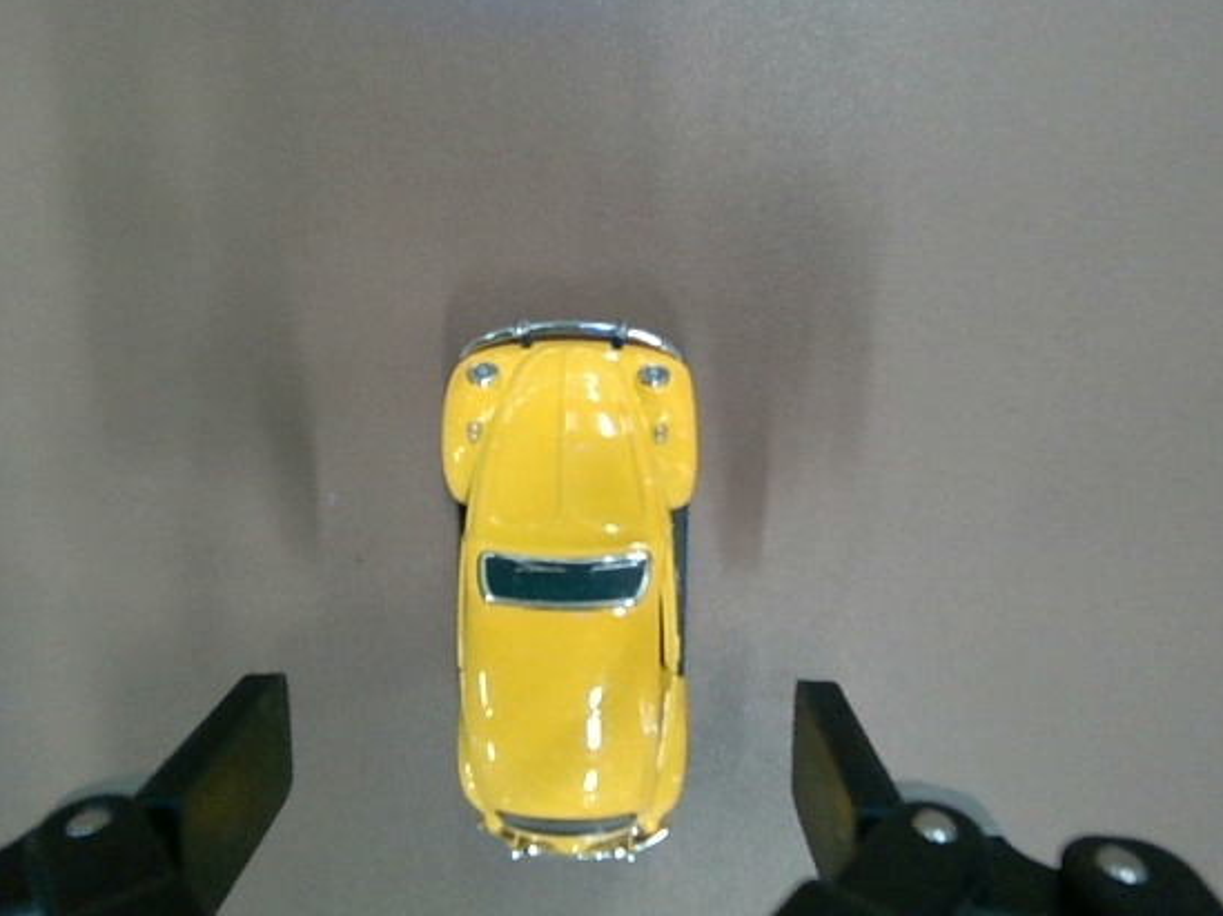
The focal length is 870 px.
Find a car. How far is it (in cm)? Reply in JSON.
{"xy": [571, 602], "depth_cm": 14.3}
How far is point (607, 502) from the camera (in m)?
0.145
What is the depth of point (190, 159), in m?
0.165
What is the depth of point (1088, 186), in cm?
16.5
